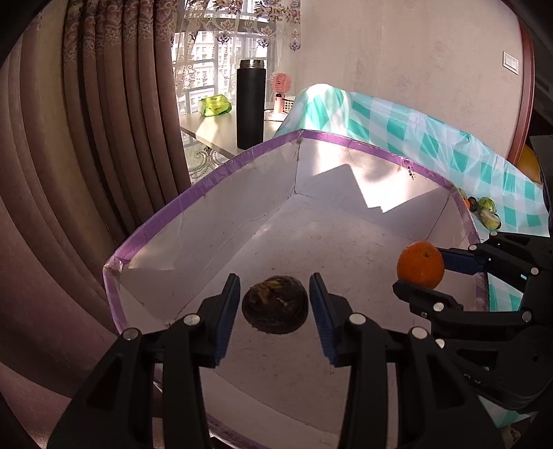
**which of the green packet at (214, 105) and pixel (133, 161) does the camera see from farther away**
green packet at (214, 105)

**Depth reading at the dark brown fruit at (274, 304)? Measure in mm.**
103

**Pixel (151, 232) is how far from the camera? Measure in mm.**
155

**Locate a black flask with one point.**
(250, 103)

